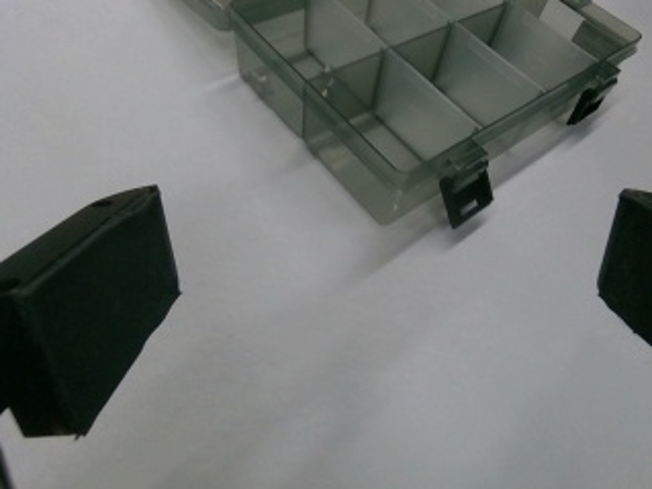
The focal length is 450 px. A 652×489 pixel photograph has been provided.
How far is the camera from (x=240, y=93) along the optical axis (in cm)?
24.5

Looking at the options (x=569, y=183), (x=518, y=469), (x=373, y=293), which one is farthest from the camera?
(x=569, y=183)

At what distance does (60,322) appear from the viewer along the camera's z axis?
63mm

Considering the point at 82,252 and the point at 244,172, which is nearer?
the point at 82,252

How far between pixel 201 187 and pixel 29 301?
0.16 meters

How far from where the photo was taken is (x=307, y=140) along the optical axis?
22.0 cm

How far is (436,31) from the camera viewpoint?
22.5cm

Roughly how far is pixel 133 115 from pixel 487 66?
182 mm

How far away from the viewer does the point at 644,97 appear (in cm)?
28.0

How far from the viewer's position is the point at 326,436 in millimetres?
158

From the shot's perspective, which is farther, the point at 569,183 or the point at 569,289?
the point at 569,183

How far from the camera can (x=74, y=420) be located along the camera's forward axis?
6.6cm

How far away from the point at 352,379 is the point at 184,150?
13.5cm

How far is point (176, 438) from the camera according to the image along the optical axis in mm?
154

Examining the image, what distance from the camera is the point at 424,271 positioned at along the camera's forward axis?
0.20 metres

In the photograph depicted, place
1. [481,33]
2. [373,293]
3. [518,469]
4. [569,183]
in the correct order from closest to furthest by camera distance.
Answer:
[518,469] → [373,293] → [569,183] → [481,33]

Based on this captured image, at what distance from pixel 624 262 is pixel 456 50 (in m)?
0.19

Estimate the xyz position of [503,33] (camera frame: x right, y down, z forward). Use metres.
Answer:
(0.108, -0.128, 0.259)

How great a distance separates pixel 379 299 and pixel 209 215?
84mm

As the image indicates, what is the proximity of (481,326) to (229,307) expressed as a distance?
0.10 m

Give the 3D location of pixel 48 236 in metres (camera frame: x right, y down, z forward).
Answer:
(-0.043, -0.001, 0.072)

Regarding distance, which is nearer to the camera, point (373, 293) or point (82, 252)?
point (82, 252)

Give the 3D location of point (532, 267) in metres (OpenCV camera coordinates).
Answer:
(0.098, 0.011, 0.202)
